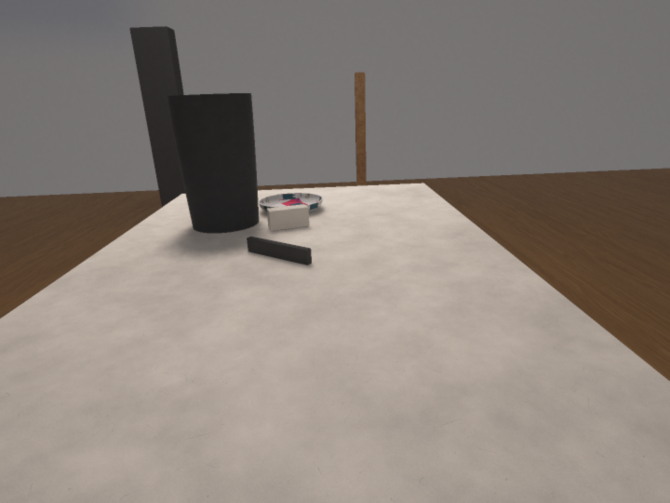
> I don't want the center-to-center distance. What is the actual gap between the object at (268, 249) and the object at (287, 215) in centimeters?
8.9
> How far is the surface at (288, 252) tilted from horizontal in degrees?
90
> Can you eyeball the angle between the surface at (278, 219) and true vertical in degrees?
0
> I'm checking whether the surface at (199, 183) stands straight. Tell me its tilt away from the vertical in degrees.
3
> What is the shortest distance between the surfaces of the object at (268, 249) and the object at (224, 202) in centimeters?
10.4
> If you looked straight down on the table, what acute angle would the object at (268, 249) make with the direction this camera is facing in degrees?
55
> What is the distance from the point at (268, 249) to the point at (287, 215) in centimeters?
12.8
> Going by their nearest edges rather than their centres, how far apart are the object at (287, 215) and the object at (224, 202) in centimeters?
2.8
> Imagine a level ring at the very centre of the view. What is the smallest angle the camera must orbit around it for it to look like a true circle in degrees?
70
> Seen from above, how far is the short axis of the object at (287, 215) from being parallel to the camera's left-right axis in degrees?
72
